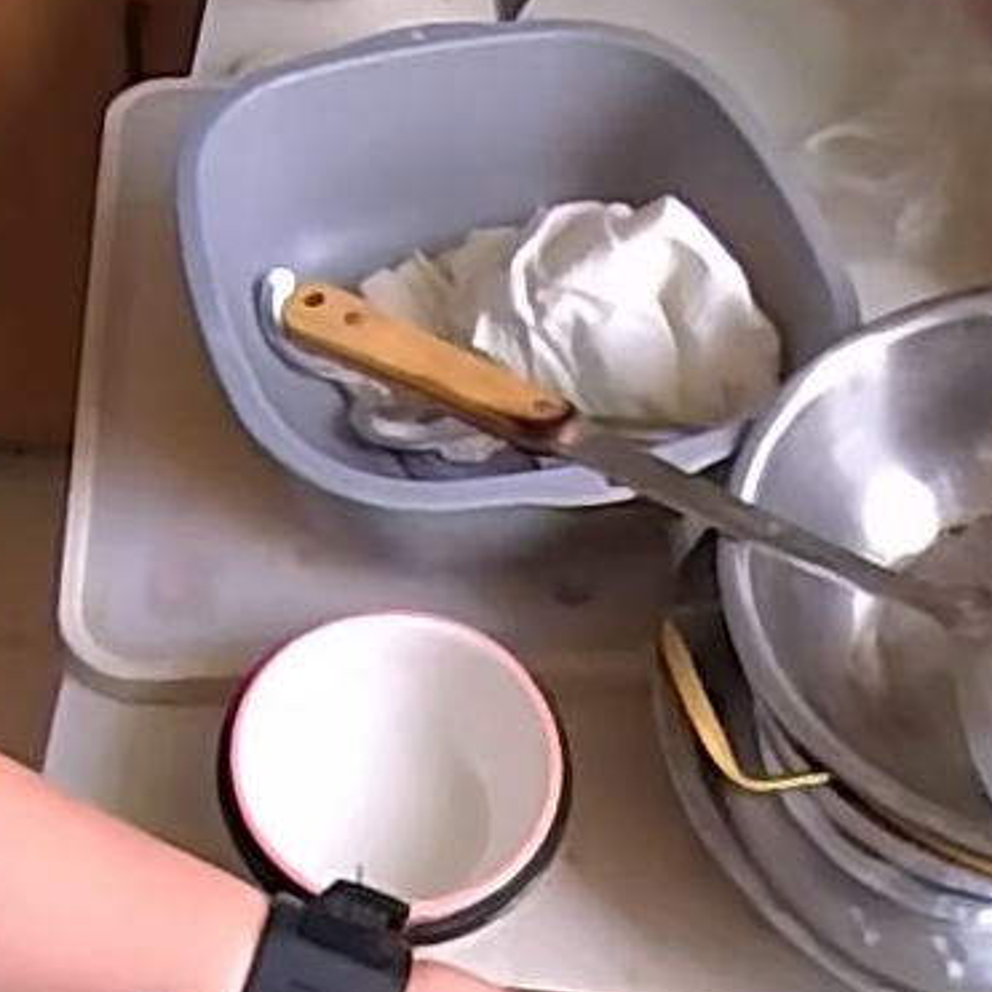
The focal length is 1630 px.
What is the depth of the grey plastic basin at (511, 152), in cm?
70.8
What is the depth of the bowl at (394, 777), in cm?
59.8
